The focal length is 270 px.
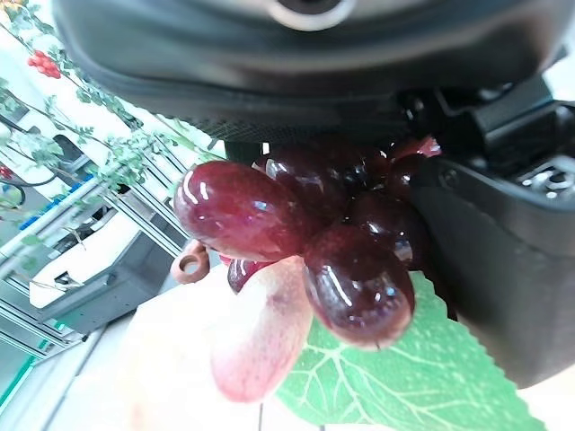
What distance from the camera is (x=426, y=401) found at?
7.7 centimetres

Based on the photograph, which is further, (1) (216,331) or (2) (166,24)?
(1) (216,331)

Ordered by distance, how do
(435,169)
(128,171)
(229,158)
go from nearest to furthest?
(435,169) → (229,158) → (128,171)

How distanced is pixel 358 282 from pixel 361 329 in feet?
0.040

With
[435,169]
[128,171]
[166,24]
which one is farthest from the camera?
[128,171]

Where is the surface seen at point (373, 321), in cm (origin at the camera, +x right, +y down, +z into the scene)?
(1.7, 2.4, 6.6)

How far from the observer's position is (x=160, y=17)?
0.142ft

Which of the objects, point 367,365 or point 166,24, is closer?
point 166,24

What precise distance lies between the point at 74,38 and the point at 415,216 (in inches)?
3.24

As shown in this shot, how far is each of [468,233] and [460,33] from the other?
0.134 feet

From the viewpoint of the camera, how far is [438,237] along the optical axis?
2.94 inches

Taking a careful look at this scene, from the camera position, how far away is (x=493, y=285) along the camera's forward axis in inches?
2.59

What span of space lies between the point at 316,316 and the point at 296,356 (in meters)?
0.015

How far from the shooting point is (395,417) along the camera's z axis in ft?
0.265

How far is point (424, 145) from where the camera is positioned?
0.080 m

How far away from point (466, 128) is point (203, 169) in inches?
2.51

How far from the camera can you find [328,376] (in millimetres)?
86

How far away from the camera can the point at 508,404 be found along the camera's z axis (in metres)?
0.070

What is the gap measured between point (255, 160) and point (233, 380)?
67 mm

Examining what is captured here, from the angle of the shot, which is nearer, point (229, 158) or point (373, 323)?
point (373, 323)

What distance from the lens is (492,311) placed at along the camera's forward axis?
0.229 ft

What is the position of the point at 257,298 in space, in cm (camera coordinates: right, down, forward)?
(-1.2, 2.0, 7.3)

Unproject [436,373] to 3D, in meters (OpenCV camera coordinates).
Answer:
(0.037, 0.041, 0.076)
